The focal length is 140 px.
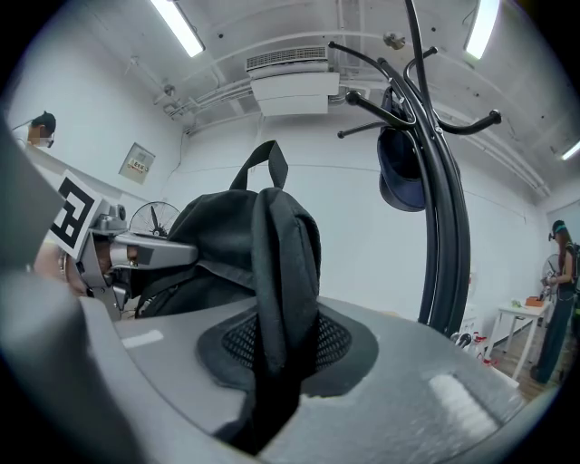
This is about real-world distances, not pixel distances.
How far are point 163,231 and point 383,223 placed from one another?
256.0cm

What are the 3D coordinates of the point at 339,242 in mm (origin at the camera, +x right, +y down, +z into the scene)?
(460, 138, 1206)

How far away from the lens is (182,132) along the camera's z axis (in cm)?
200.7

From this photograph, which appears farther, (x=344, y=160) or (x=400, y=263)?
(x=344, y=160)

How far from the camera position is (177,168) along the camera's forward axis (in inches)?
83.83

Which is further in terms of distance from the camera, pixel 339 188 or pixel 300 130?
pixel 300 130

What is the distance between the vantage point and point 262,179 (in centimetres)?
153.7

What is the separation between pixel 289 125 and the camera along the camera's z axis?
1.658 meters

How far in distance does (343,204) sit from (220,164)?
1760 millimetres

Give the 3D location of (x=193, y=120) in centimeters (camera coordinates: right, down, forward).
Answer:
(-185.1, -206.4, 193.3)

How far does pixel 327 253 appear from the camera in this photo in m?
1.207

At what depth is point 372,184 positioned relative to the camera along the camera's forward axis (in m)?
1.251

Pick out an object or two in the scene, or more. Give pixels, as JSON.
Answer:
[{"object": "black rack", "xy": [443, 227]}]

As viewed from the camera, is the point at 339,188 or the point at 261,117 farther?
the point at 261,117

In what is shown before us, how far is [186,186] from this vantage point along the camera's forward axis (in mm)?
1898

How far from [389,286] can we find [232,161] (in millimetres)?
2349

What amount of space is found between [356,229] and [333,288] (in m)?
0.577

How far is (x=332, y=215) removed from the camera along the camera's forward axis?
4.194ft
